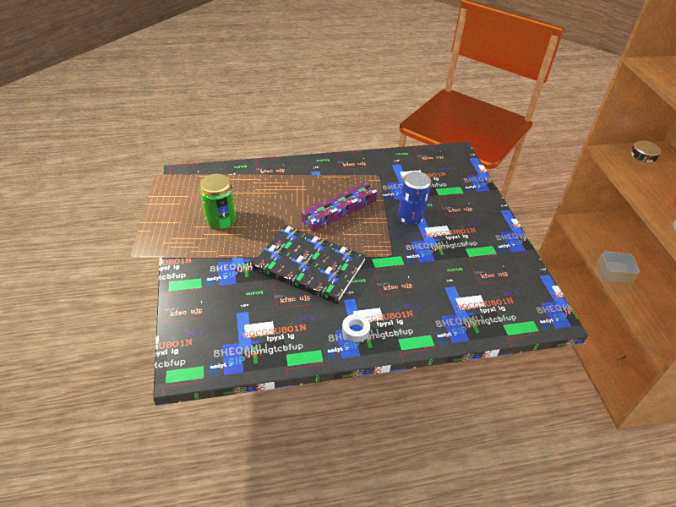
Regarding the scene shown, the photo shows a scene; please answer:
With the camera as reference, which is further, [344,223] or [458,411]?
[458,411]

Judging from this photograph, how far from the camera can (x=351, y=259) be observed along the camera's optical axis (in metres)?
1.25

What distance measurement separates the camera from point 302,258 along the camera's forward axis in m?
1.25

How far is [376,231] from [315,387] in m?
0.78

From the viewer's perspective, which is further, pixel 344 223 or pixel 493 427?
pixel 493 427

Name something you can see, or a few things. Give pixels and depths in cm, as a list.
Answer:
- jar (217,201): 126.8 cm
- can (414,198): 130.9 cm
- book (310,264): 124.0 cm

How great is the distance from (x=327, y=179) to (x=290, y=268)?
357 mm

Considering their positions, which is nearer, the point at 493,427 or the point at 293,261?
the point at 293,261

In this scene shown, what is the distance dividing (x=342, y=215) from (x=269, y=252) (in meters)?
0.22

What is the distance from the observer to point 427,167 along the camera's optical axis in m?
1.55

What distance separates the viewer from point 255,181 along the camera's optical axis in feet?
4.82

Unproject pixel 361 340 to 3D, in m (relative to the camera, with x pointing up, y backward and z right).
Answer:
(-0.176, -1.118, 0.047)

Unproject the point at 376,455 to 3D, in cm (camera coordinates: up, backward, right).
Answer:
(-63.9, -174.9, 12.2)

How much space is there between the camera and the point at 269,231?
1.33m

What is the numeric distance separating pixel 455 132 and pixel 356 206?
3.360 feet

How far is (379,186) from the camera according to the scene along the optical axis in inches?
58.13

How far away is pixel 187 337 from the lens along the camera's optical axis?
111.1 centimetres

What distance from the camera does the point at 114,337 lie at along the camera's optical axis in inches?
79.59
